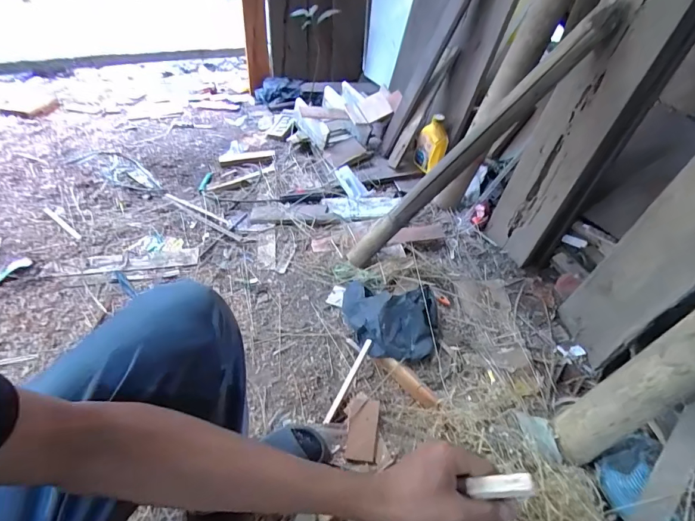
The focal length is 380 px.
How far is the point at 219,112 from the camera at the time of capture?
5.600 ft

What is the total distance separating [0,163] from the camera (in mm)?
1261

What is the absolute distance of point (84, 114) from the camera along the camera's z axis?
5.476ft

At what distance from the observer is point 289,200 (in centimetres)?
125.1

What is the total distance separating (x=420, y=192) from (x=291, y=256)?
413 mm

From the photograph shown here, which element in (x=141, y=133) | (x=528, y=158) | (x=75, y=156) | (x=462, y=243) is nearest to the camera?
(x=528, y=158)

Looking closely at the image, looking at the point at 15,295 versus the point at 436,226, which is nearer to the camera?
the point at 15,295

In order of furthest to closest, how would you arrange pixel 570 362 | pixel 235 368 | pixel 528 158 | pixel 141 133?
1. pixel 141 133
2. pixel 528 158
3. pixel 570 362
4. pixel 235 368

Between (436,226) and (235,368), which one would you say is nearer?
(235,368)

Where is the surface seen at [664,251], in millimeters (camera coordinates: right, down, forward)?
(635, -17, 753)

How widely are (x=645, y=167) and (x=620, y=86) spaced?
0.32 m

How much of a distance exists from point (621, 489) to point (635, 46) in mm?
853

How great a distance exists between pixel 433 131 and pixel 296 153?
0.54 m

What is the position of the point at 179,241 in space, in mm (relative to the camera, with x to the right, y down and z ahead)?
(-495, -57, 1104)

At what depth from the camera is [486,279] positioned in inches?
41.58

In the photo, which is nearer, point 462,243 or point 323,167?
point 462,243

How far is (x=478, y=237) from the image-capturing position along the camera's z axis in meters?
1.19

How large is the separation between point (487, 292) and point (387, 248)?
0.30m

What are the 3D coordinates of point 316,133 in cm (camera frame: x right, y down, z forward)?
(-11.7, -47.7, 140.8)

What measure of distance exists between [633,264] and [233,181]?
122.1 cm

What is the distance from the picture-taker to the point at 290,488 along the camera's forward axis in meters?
0.31

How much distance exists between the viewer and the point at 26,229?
3.572 ft

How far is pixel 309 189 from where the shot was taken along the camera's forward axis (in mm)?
1357
